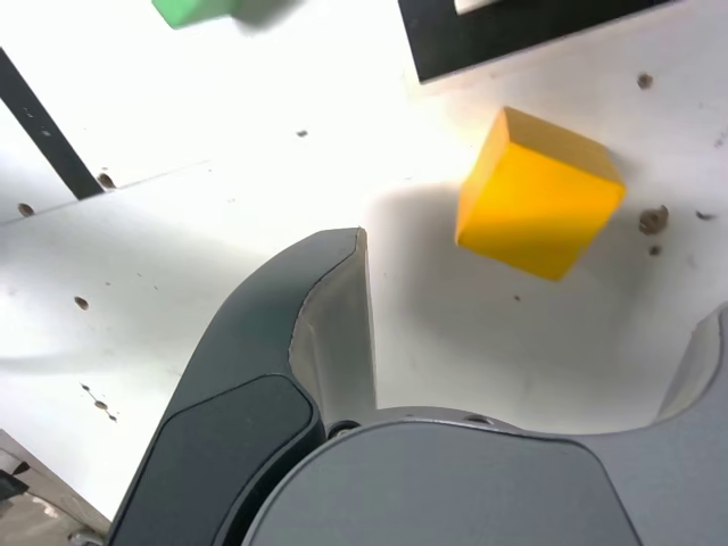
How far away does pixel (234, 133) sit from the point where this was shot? Looking through the camera, pixel (234, 133) is about 0.193 m away.
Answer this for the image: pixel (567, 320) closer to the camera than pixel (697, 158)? No
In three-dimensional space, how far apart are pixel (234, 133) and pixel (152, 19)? Measured point to point, pixel (234, 133) and pixel (152, 19) are 0.051 m apart.
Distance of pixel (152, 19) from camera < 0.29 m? Yes
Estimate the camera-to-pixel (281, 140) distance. Along the camera's viewing axis, pixel (281, 140) is 0.191 m out.
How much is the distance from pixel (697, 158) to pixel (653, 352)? Pixel (697, 158) and pixel (653, 352) are 0.098 m apart.
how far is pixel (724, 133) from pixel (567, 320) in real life Straight-line distance, pixel (567, 320) to pixel (724, 133): 0.097 m.
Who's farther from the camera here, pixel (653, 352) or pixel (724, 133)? In terms of distance to the camera, between pixel (653, 352) and pixel (724, 133) the larger belongs to pixel (653, 352).
